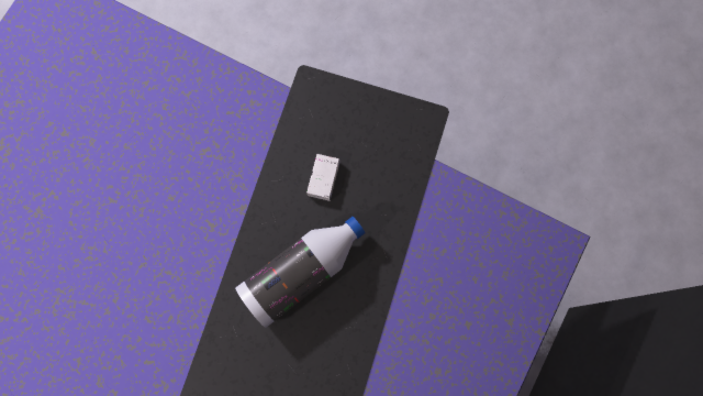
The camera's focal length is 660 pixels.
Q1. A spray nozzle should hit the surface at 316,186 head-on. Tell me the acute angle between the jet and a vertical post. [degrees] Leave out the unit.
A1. 0

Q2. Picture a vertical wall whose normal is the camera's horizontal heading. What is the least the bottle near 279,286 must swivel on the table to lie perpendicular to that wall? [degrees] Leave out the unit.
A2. 57

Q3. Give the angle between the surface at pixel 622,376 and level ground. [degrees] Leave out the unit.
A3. 90

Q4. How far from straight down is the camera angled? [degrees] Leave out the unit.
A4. 12

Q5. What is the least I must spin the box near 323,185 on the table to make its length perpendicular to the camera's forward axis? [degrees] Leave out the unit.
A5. 76

